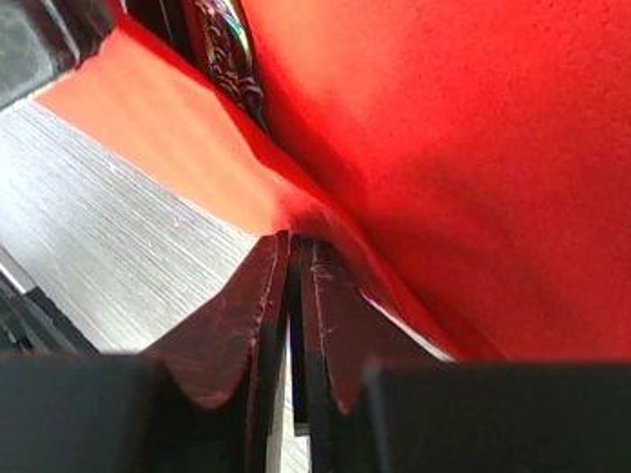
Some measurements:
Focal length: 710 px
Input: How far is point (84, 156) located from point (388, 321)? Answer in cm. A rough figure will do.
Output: Somewhere around 17 cm.
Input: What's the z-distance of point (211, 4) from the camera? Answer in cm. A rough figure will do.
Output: That's 13 cm.
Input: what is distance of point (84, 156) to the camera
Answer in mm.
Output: Close to 241 mm.
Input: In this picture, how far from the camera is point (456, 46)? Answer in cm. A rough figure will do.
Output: Roughly 9 cm from the viewpoint.
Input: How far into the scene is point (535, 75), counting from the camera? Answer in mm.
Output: Roughly 87 mm.
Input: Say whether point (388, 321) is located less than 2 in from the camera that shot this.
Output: No.
